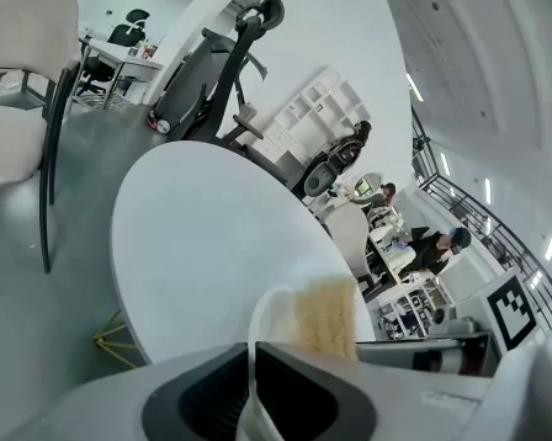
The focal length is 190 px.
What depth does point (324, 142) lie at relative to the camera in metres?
2.944

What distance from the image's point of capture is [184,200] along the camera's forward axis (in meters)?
0.177

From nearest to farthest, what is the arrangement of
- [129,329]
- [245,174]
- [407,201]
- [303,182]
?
1. [129,329]
2. [245,174]
3. [303,182]
4. [407,201]

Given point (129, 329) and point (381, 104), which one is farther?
point (381, 104)

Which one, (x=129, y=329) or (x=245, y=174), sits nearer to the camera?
(x=129, y=329)

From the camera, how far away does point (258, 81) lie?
165.8cm

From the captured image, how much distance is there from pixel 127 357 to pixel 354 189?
3910 mm

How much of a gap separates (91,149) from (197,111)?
79.9 centimetres

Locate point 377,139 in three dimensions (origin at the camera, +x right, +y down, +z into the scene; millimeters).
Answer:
(1780, -1446, 3105)

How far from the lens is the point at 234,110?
1716 millimetres

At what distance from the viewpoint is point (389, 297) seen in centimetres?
377.0

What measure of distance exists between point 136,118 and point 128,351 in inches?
75.57

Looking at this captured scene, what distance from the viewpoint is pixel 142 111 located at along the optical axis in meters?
1.591

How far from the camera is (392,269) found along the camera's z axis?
3.986 feet

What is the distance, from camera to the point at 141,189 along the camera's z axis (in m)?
0.140

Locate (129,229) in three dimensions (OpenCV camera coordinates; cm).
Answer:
(-10.3, 0.3, 11.0)

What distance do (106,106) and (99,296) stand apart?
183.3 centimetres
